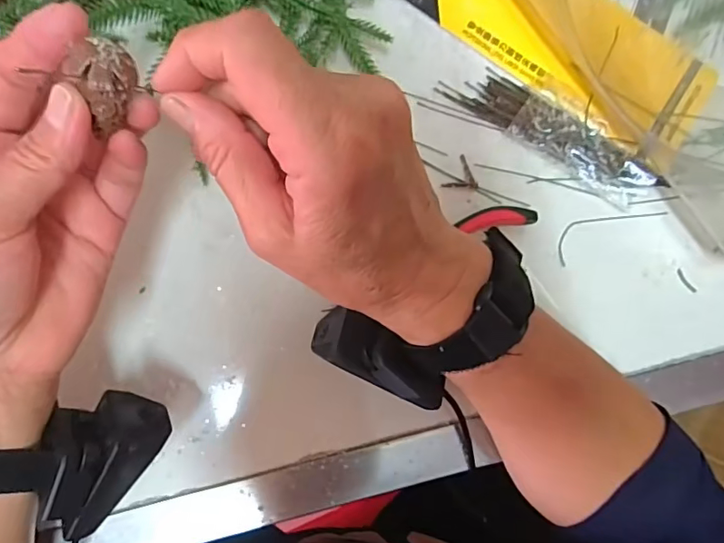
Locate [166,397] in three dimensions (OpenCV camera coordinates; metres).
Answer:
(-0.111, 0.071, 0.274)

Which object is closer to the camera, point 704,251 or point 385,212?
point 385,212

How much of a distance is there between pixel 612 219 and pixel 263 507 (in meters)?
0.268

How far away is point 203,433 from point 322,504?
3.09 inches

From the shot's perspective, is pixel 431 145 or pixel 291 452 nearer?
pixel 291 452

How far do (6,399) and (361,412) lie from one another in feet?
0.582

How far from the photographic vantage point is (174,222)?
0.283 metres

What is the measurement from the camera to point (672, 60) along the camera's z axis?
13.36 inches

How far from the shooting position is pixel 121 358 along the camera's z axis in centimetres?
27.3

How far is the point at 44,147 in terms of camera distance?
0.167 meters

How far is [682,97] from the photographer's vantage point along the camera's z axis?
34.0 centimetres

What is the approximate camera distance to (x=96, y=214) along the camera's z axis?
207 millimetres

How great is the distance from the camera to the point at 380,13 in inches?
12.51

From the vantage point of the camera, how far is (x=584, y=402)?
0.764 ft

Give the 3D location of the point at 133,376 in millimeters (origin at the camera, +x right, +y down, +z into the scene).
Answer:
(-129, 59, 273)

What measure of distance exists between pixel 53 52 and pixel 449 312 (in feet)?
0.558

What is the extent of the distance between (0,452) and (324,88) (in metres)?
0.188

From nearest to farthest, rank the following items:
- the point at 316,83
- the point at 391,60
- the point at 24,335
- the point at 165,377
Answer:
the point at 316,83 → the point at 24,335 → the point at 165,377 → the point at 391,60

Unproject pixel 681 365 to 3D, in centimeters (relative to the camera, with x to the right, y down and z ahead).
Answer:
(19.1, 5.8, 32.2)

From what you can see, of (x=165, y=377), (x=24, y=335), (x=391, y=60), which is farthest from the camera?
(x=391, y=60)

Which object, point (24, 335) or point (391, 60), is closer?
point (24, 335)

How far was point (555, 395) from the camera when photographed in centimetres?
22.5

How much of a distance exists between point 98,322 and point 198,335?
5.5 cm
